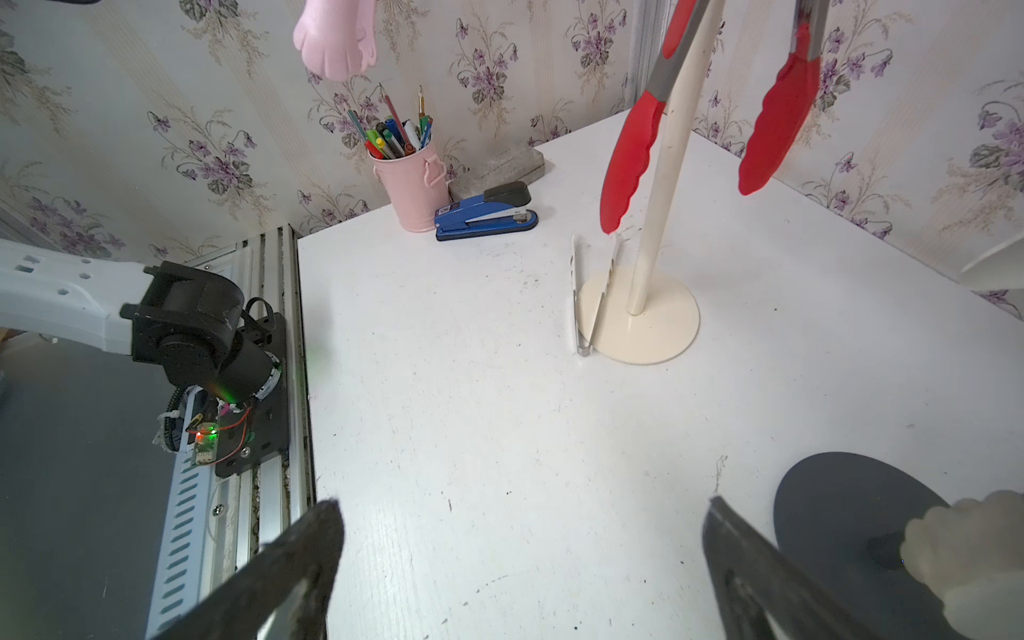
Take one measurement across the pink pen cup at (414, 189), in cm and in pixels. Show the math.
Real size ≈ 10.8 cm
Opposite edges: (406, 156), (424, 231)
Size in the image = √((424 - 406)² + (231 - 156)²) = 77 px
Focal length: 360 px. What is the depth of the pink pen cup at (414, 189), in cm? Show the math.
Depth = focal length · real size / size in the image = 360 · 10.8 / 77 = 50.5 cm
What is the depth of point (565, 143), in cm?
67.9
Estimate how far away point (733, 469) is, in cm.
31.6
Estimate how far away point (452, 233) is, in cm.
54.2
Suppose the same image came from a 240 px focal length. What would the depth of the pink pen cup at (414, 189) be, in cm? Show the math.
Depth = focal length · real size / size in the image = 240 · 10.8 / 77 = 33.7 cm
